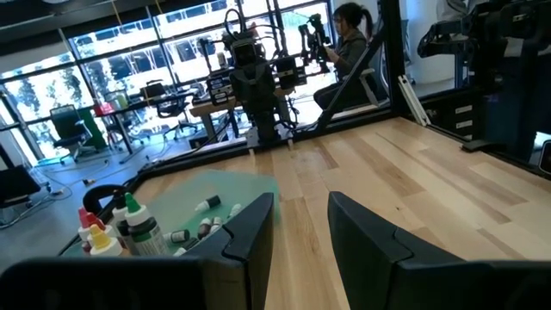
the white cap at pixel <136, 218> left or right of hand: left
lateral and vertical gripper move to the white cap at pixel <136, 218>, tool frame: left by 0.187 meters and down by 0.134 meters
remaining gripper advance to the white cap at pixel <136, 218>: 0.203 meters
